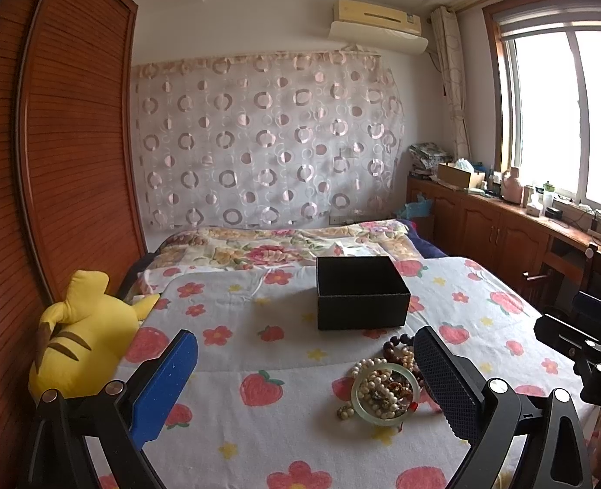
Q: Depth reading at pixel x=365, y=149? (Unit: feet) A rough figure will do. Write numbers in words.
A: Seven feet
Q: What depth does the camera see pixel x=253, y=258 at? (Unit: feet) A rough figure will do. Write numbers in words.
A: Four feet
Q: Estimate the distance from the camera to pixel x=222, y=146. (Unit: feet) A rough figure will do. Write numbers in words.
A: Six feet
Q: Is the camera more than 10 feet away from pixel x=358, y=192?
A: Nope
